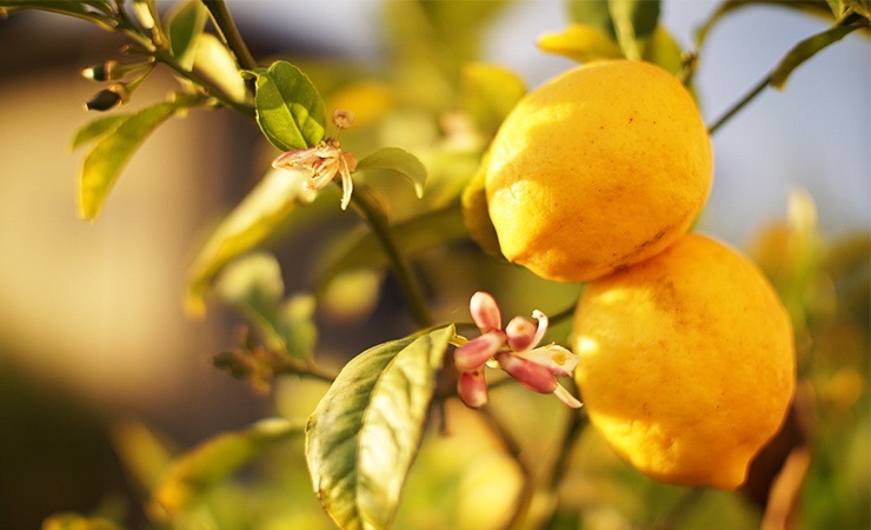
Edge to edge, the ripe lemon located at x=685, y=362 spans 2.4 in.
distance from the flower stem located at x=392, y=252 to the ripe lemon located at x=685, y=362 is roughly 3.8 in
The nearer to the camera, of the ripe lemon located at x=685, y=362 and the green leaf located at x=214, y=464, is the ripe lemon.
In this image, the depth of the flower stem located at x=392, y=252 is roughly 15.5 in.
